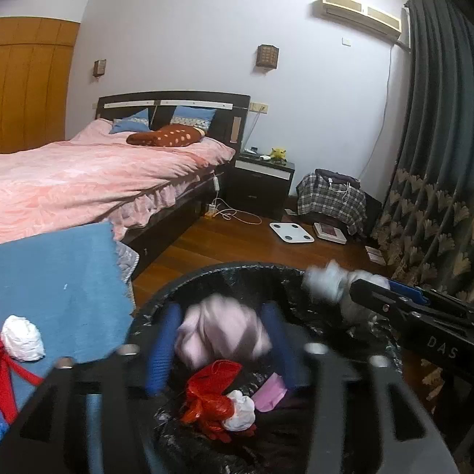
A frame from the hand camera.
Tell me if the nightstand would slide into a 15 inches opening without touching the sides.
no
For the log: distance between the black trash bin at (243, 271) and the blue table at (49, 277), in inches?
13 inches
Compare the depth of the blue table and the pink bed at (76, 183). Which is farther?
the pink bed
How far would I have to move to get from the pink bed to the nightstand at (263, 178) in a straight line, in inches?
55 inches
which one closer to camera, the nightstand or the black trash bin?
the black trash bin
